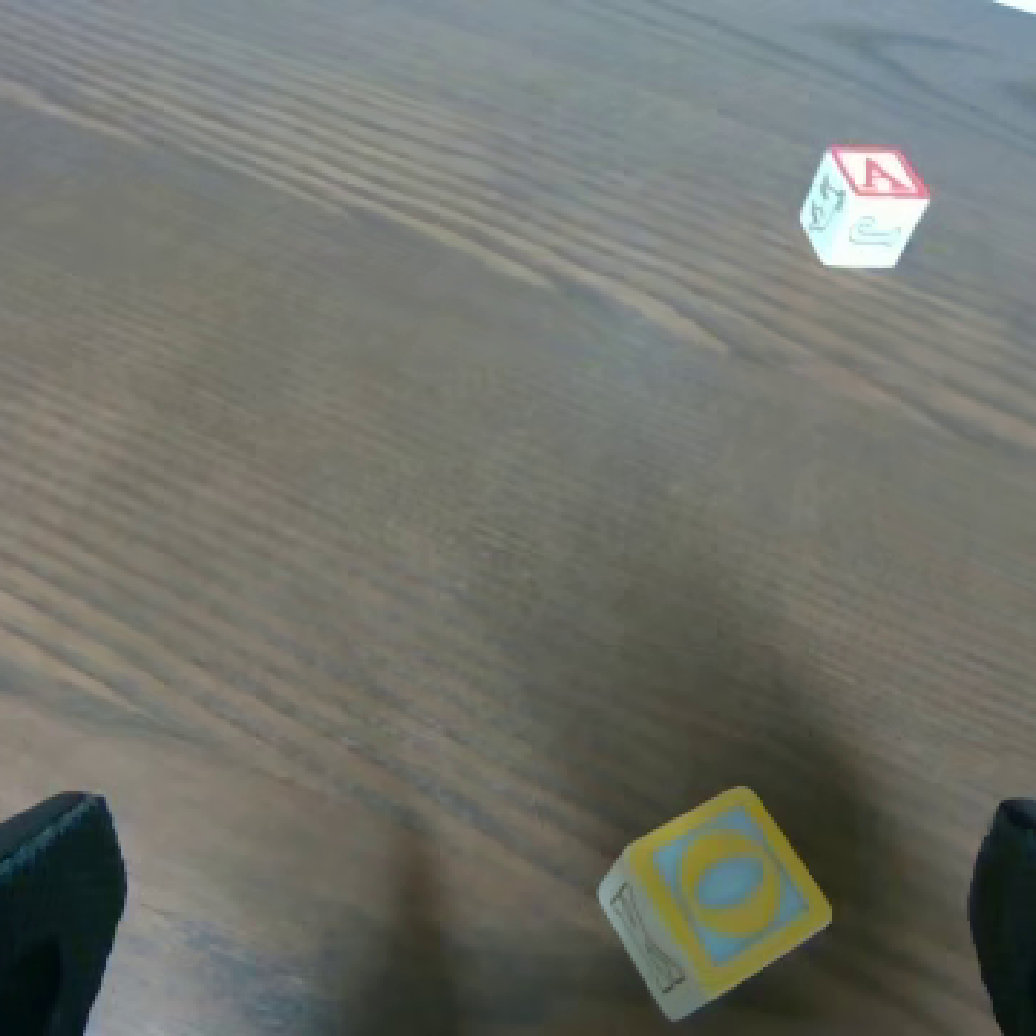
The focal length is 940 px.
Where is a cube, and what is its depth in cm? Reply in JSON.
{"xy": [709, 893], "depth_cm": 17.0}
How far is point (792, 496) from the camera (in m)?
0.272
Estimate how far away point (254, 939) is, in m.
0.184
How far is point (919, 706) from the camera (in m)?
0.236
